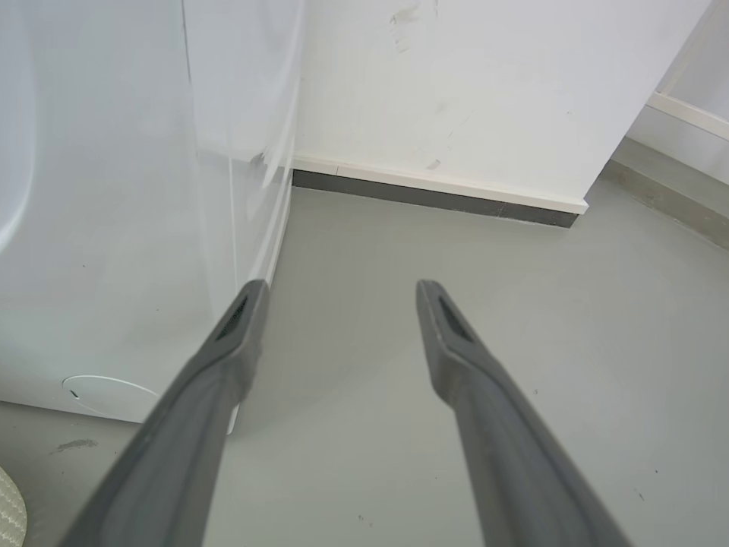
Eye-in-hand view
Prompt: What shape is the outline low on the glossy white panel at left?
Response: It is a rounded, curved outline.

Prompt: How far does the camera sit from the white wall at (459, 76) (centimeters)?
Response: 71.1 centimetres

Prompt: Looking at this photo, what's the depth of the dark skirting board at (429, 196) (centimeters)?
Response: 88.6 centimetres

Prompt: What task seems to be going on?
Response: Unclear; the gripper is open and empty

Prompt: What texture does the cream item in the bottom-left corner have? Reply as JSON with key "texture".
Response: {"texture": "woven or quilted"}

